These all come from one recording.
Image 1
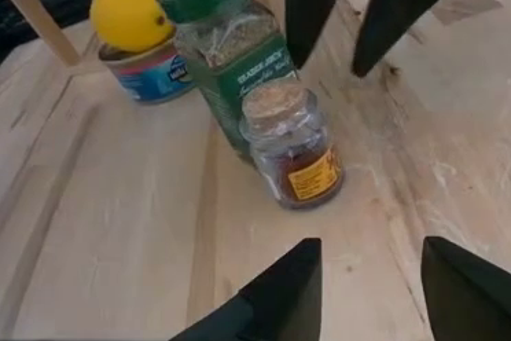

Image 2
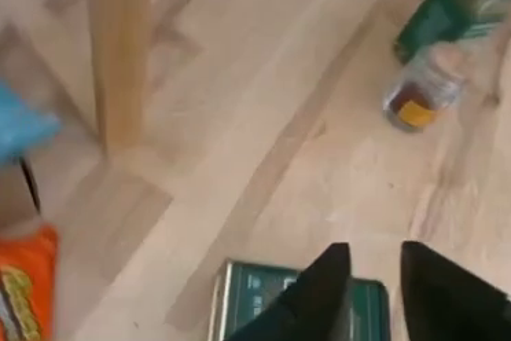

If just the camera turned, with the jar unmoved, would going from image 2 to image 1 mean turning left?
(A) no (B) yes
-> A
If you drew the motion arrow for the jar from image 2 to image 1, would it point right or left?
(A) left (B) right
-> A
